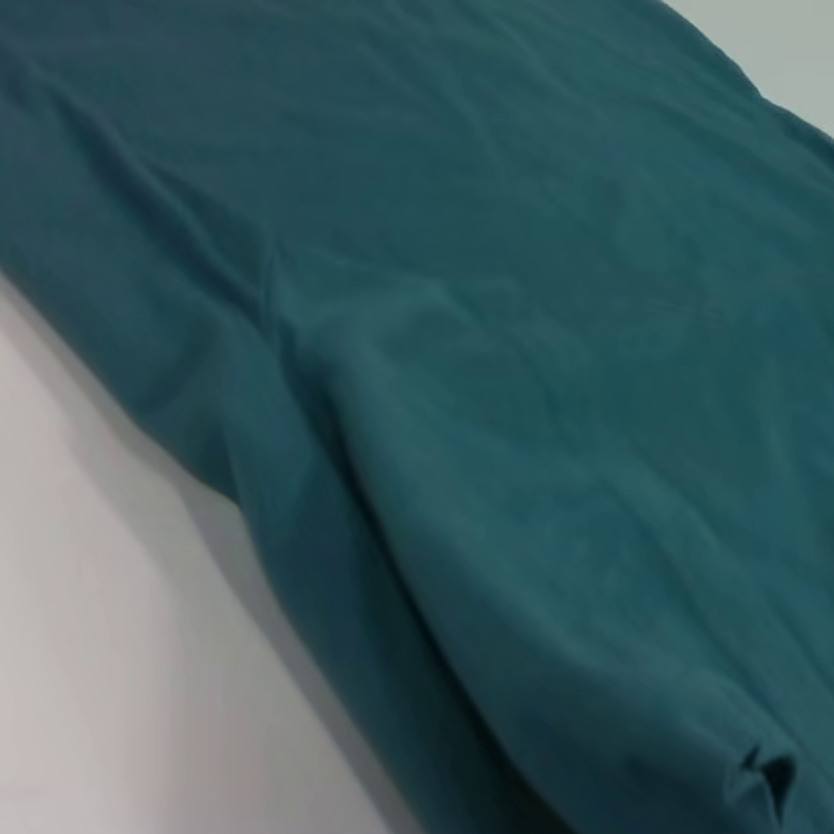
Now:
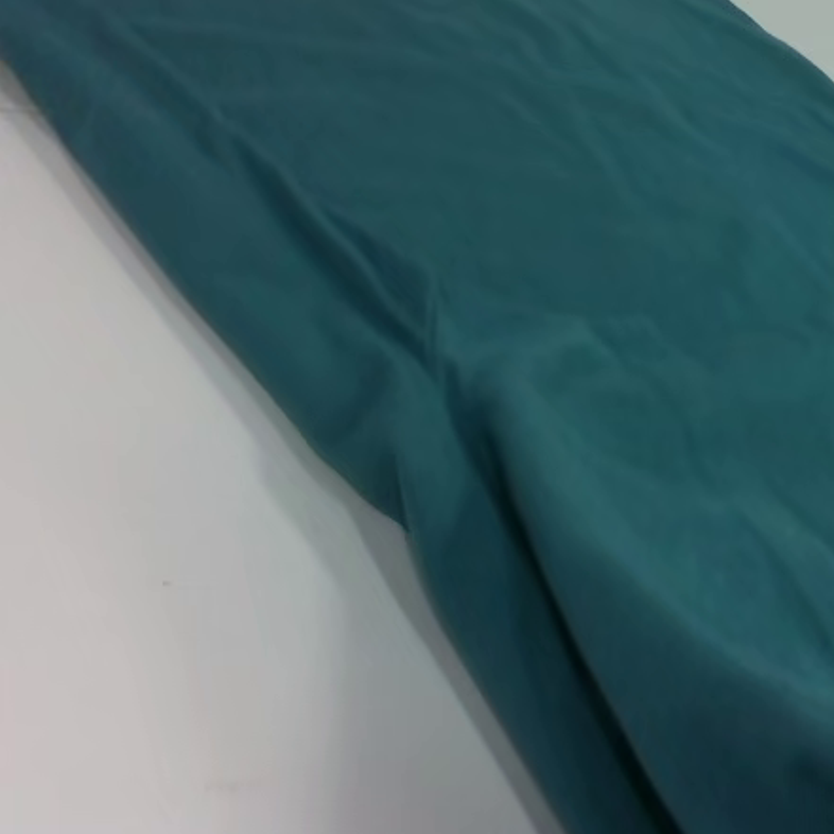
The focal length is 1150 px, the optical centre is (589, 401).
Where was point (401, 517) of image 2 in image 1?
[228, 492]
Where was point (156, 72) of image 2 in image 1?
out of view
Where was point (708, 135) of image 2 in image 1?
[579, 92]
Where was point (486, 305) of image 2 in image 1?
[333, 266]
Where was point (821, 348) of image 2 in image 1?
[693, 308]
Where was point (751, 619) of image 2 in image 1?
[612, 587]
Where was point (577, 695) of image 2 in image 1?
[421, 675]
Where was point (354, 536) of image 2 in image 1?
[173, 514]
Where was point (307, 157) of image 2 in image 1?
[134, 110]
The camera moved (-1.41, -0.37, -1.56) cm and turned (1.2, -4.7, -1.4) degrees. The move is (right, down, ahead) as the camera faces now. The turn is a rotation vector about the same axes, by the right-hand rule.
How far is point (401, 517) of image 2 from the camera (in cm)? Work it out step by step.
In image 1: (228, 492)
Lens distortion: small
With the camera's turn undone = (228, 492) rotated by (-1.2, 4.7, 1.4) degrees = (326, 506)
Disparity in x = 326 - 401 = -75 px
Pixels from centre = 326 - 589 = -263 px
Depth = (focal length · move right - pixels from centre · move ahead) / disparity = (1150 · (-1.41) - (-263) · (-1.56)) / (-75) = (-1621.5 - 410.28) / (-75) = -2031.78 / (-75) = 27.1 cm
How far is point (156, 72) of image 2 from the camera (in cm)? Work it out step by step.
In image 1: out of view, so can't triangulate
Depth by eye ≈ 38.5 cm
